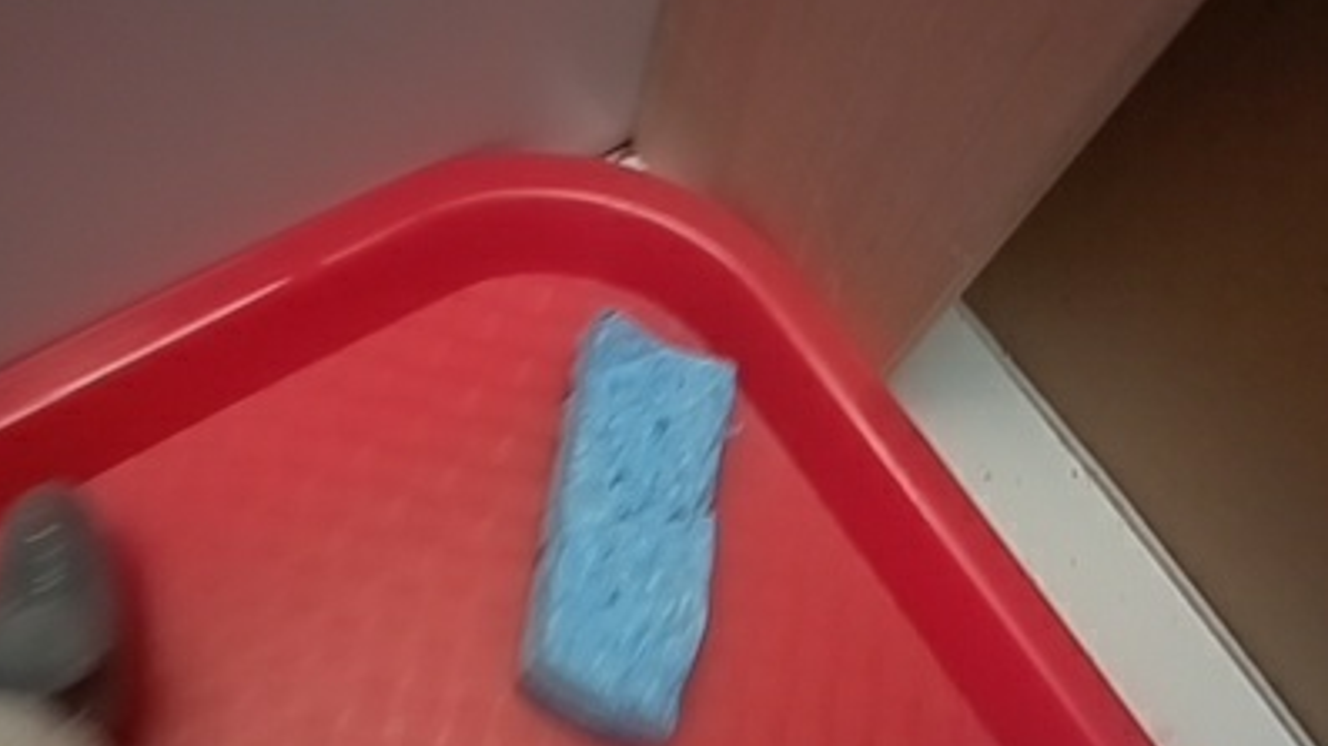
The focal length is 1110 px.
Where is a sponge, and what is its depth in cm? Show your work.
Position in the image: (617, 623)
Edges: (597, 731), (665, 345)
Size in the image = √((665 − 597)² + (731 − 345)²) = 392 px
Actual size ≈ 6.8 cm
Depth = focal length × actual size / size in the image = 1110 × 6.8 / 392 = 19.3 cm
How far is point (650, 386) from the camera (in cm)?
19.3
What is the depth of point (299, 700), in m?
0.186
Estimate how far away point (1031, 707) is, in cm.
19.4
